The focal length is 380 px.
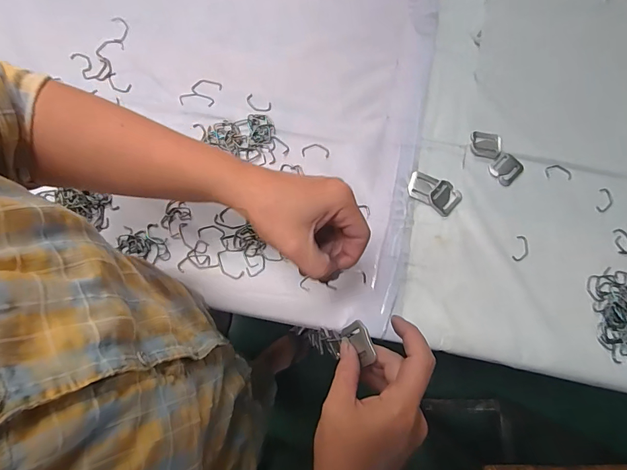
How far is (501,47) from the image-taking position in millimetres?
533

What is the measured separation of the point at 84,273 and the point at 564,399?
111.1cm

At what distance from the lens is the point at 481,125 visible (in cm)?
49.8

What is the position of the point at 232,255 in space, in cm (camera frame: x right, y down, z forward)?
(-9.7, 2.4, 45.0)

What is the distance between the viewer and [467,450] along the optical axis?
1040 millimetres

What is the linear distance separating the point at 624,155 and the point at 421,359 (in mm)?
450

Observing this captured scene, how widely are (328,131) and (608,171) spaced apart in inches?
14.35

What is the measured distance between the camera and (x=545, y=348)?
1.400 ft

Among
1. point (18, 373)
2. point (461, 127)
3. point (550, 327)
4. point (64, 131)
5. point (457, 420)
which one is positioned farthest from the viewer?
point (457, 420)

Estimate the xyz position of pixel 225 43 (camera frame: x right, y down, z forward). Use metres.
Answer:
(-0.122, -0.266, 0.526)

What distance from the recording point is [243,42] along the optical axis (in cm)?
52.5

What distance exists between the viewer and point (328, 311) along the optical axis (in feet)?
1.436

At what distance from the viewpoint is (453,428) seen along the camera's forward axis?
1.063m

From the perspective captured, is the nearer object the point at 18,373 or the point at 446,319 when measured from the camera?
the point at 18,373

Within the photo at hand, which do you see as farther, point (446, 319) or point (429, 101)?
point (429, 101)

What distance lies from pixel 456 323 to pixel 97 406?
36.6cm

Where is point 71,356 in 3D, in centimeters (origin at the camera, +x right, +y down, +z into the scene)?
(-12.8, 6.5, 20.0)

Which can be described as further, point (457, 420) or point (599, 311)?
point (457, 420)

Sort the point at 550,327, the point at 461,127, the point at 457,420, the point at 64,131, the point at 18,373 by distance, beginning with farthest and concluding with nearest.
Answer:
the point at 457,420 → the point at 461,127 → the point at 550,327 → the point at 64,131 → the point at 18,373

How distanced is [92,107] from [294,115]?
10.26 inches

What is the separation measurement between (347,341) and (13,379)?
214 millimetres

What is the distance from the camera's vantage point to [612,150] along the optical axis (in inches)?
19.40

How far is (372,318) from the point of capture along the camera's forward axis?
43.9 centimetres
